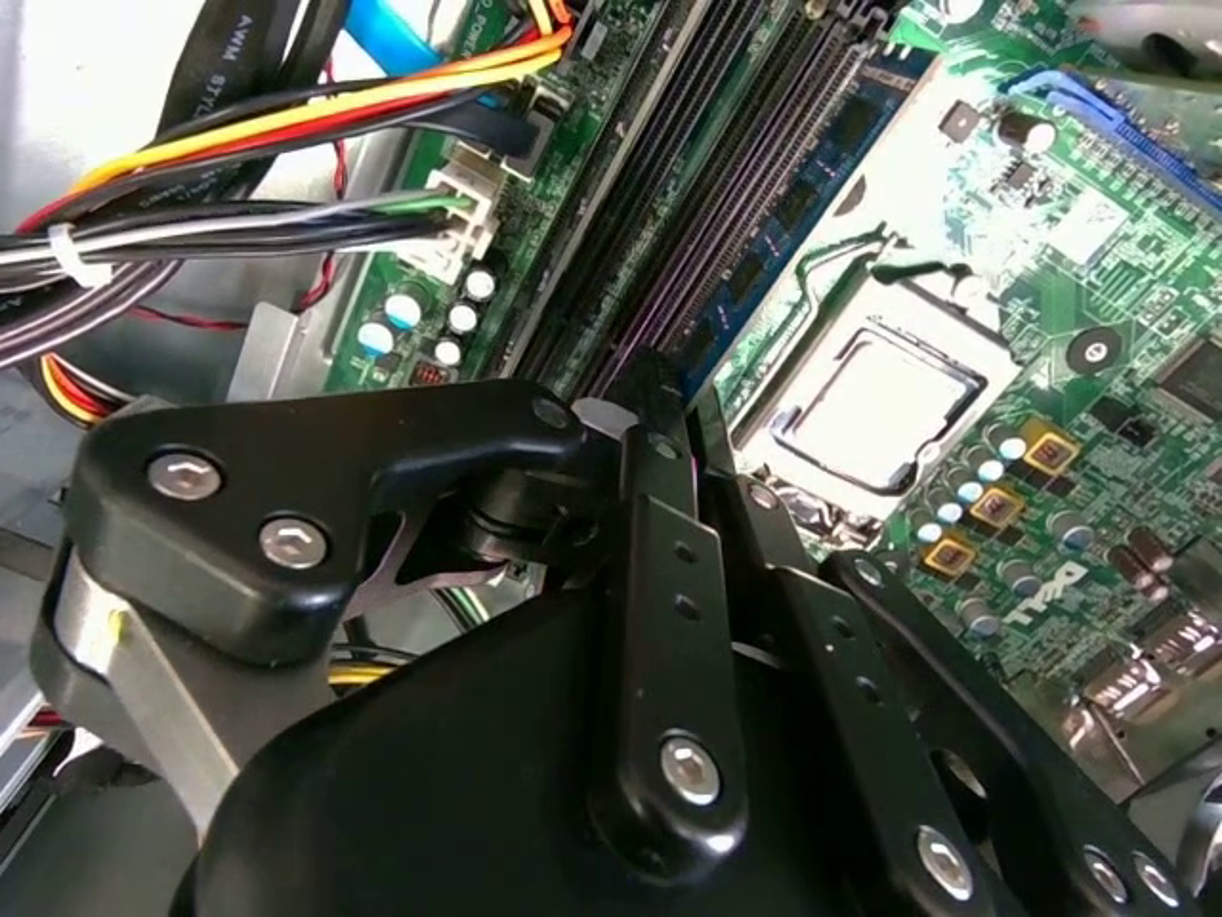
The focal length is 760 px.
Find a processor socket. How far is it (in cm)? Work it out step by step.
Location: (898, 367)
Edge pixels: (808, 489), (948, 300)
Apparent span = √((948 - 808)² + (489 - 300)²) = 235 px
Actual span ≈ 5.5 cm
Depth = focal length · actual span / apparent span = 760 · 5.5 / 235 = 17.8 cm
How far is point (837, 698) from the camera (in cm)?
8.4
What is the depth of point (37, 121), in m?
0.169
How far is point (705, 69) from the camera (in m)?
0.141
